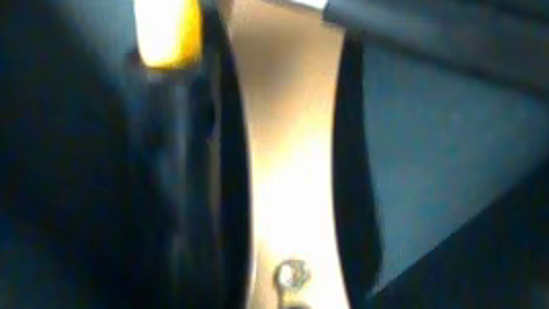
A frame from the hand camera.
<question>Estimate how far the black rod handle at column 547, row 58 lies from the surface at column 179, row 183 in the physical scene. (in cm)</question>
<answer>Roughly 6.6 centimeters.</answer>
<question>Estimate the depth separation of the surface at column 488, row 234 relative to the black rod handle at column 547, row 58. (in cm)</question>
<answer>Around 4.5 centimeters, I think.</answer>
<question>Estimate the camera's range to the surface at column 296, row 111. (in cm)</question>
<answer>Somewhere near 12.6 centimeters.</answer>
